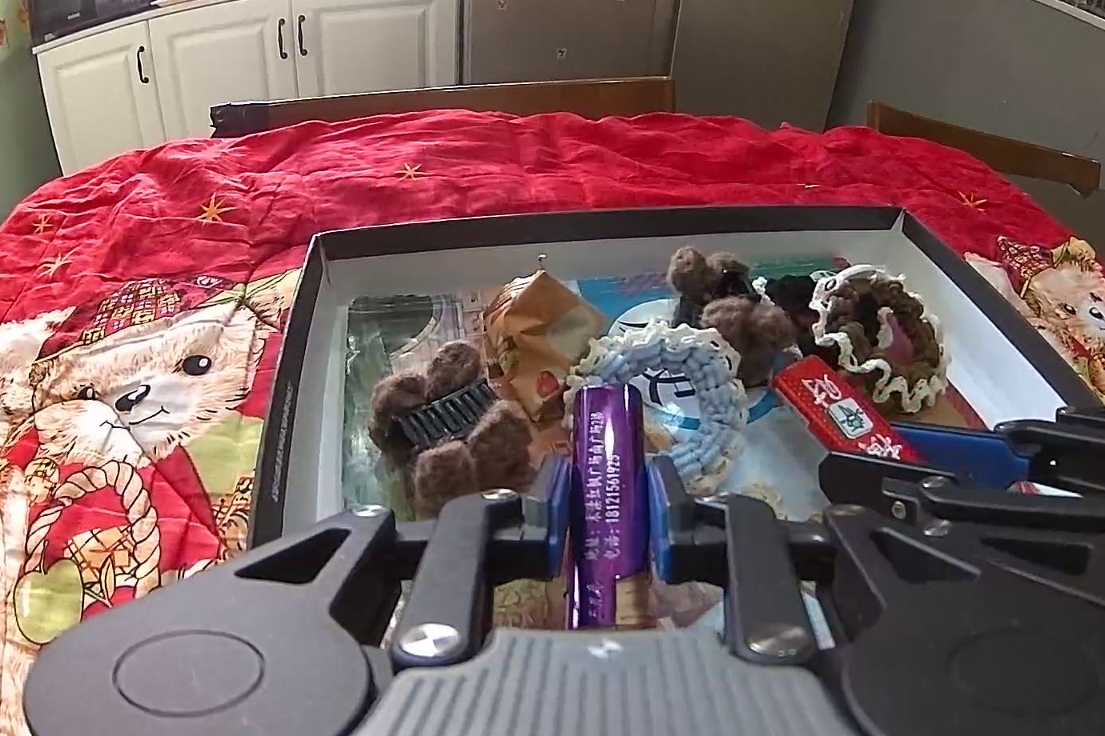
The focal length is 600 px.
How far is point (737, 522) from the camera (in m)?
0.094
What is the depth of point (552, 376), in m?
0.209
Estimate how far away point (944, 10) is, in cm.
103.6
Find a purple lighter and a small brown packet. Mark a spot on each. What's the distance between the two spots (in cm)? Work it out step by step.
Purple lighter: pixel (611, 497), depth: about 12.7 cm
Small brown packet: pixel (540, 327), depth: about 20.6 cm
Gap in the image plane: about 4.4 cm
Depth gap = 20.6 - 12.7 = 7.9 cm
Distance = sqrt(gap in the image plane^2 + depth gap^2) = sqrt(4.4^2 + 7.9^2) = 9.0 cm
